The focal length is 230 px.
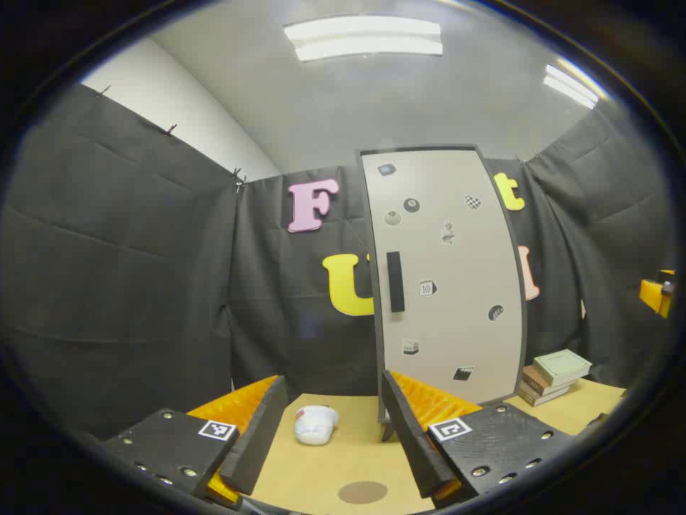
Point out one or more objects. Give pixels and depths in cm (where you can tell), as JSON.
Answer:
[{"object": "tall cabinet", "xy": [449, 279], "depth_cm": 47.7}, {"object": "round brown coaster", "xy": [361, 492]}, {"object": "black handle", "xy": [395, 281], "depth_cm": 48.7}]

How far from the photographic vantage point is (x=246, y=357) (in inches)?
39.83

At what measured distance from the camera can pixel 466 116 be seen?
185.0cm

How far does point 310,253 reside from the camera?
45.32 inches

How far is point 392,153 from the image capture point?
64.0 cm

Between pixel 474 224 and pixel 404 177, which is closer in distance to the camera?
pixel 474 224

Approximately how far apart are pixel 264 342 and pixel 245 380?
11.33 inches

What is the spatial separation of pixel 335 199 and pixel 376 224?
29.33 inches

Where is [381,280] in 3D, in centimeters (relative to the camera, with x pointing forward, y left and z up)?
(52.4, -8.9, -5.9)

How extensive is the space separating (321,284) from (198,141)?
1.82 meters

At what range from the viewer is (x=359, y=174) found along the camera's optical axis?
634 millimetres

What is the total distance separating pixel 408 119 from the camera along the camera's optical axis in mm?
2134

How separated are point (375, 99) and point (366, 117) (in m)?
0.31

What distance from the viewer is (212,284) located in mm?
1033

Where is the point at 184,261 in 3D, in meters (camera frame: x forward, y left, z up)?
(0.890, 0.747, -0.018)

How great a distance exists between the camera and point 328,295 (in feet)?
3.49

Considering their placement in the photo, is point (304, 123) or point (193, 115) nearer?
point (193, 115)

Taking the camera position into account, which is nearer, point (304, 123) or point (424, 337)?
point (424, 337)
